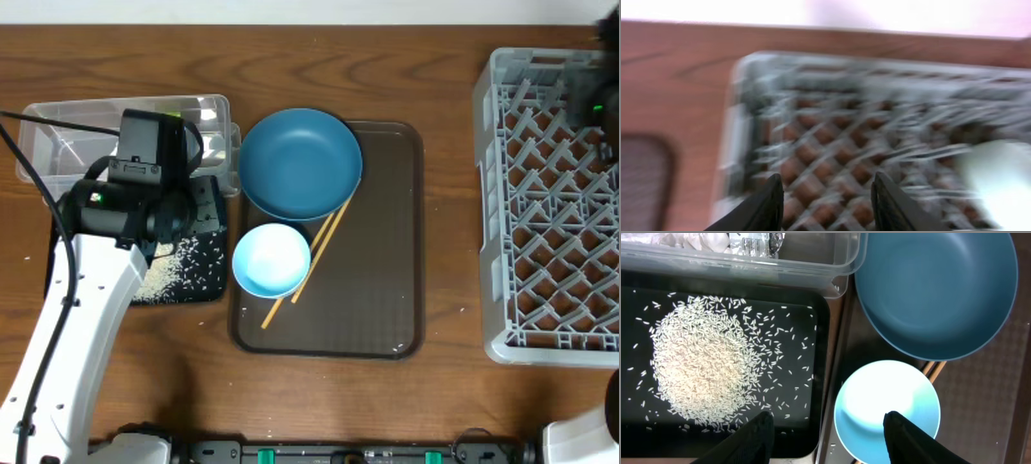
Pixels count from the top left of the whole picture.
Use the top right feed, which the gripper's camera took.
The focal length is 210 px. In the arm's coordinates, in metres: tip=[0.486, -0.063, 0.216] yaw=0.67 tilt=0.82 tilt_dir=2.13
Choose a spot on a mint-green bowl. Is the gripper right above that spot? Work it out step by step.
Mint-green bowl: pixel (992, 162)
Going straight down, the gripper lands at: (805, 196)
Offset right in the picture ≈ 0.207 m
Offset up in the picture ≈ 0.035 m
Picture right, in the arm's axes = (cos(yaw), sin(yaw)) = (cos(0.67), sin(0.67)) = (0.784, 0.621)
Picture up, in the arm's axes = (-sin(yaw), cos(yaw)) = (-0.621, 0.784)
Move = offset right × picture right + offset up × picture up = 0.207 × (0.784, 0.621) + 0.035 × (-0.621, 0.784) = (0.141, 0.156) m
New position = tip + move = (0.486, -0.063) + (0.141, 0.156) = (0.627, 0.093) m
Distance to move = √(0.141² + 0.156²) = 0.210 m
Lined up (within 0.02 m)? 0.210 ≥ 0.02, so no
